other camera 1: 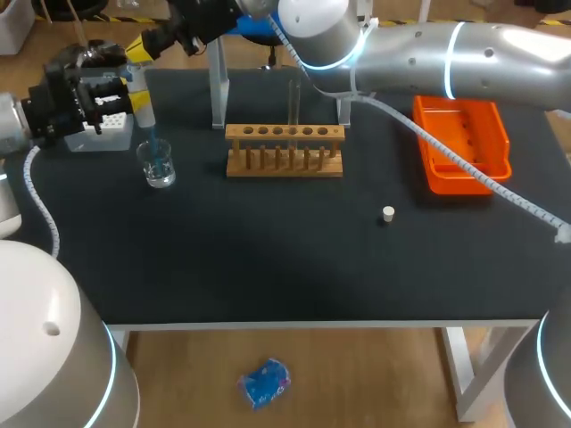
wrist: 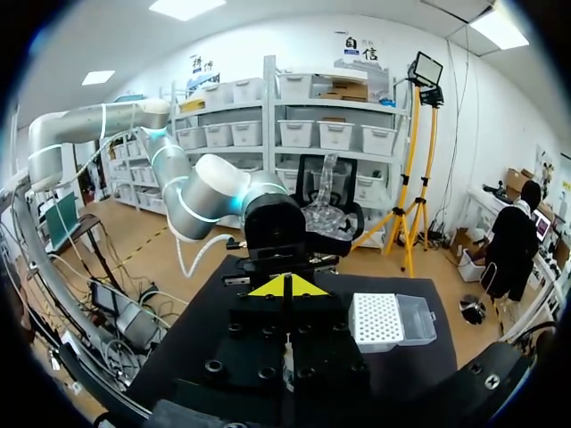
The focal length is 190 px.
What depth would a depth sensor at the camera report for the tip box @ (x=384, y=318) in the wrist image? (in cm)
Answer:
~29.9 centimeters.
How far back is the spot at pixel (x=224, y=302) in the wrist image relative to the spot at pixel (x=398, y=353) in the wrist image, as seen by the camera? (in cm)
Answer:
~15.5 centimeters.
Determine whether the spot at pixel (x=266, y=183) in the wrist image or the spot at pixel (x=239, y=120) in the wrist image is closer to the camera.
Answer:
The spot at pixel (x=266, y=183) in the wrist image.
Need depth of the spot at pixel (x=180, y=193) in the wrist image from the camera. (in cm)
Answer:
~30.9 centimeters.
